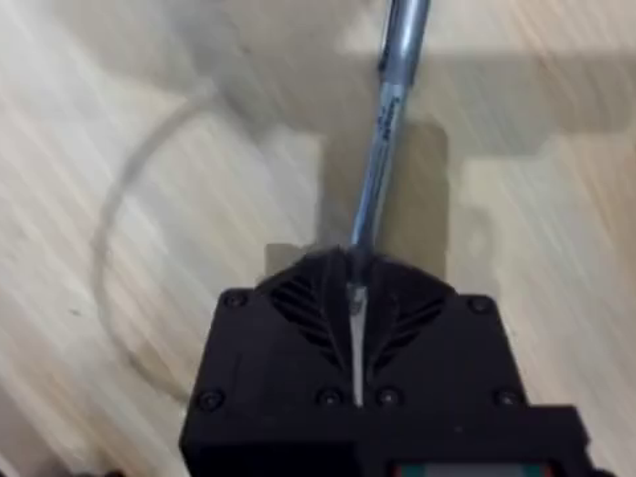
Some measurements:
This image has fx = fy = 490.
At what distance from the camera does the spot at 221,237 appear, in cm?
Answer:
about 21.2 cm
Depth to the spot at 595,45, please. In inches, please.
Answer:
about 6.9 in
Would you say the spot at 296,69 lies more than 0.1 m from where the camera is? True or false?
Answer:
true
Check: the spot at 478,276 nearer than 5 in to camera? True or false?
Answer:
false
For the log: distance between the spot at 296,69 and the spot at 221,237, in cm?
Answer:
about 7.7 cm
